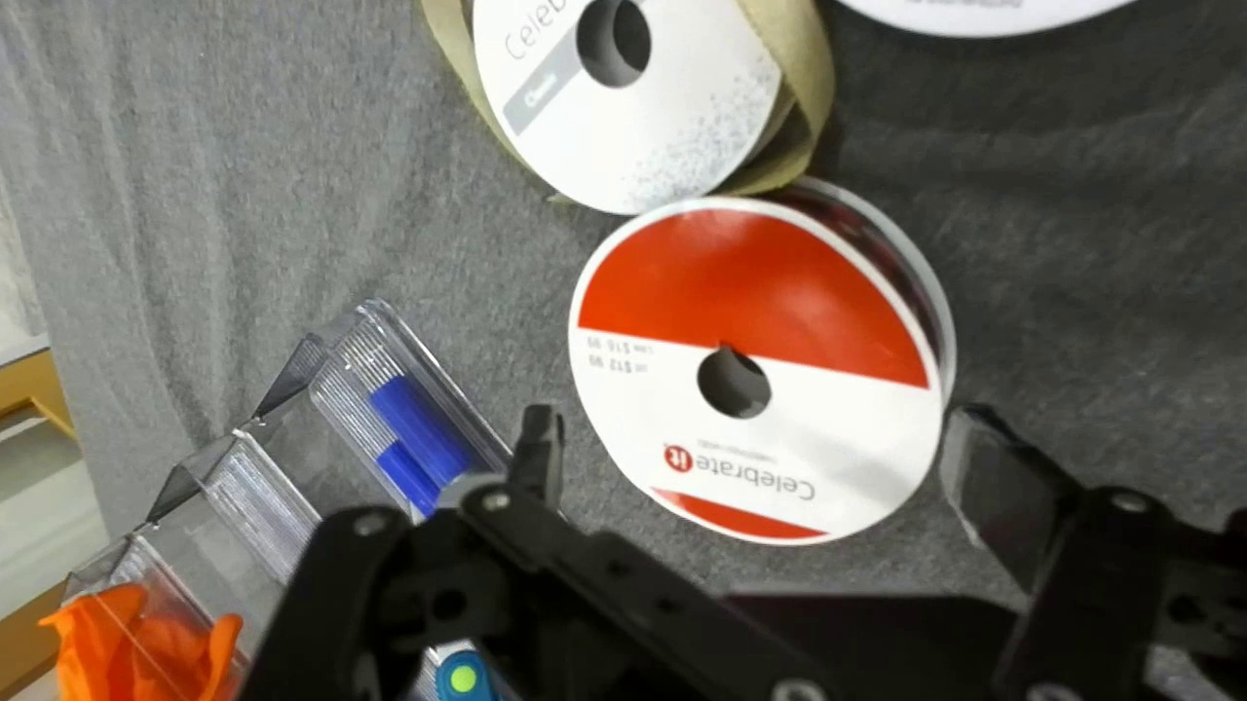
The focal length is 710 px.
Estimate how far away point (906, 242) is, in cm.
17.3
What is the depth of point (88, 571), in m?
0.315
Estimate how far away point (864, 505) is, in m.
0.178
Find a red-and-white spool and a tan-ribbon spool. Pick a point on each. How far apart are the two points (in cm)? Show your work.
Red-and-white spool: pixel (783, 366), depth ≈ 17.4 cm
Tan-ribbon spool: pixel (662, 118), depth ≈ 16.7 cm
Offset across the image ≈ 6.5 cm
Depth offset = 17.4 - 16.7 = 0.7 cm
Distance = √(offset across the image² + depth offset²) = √(6.5² + 0.7²) = 6.5 cm
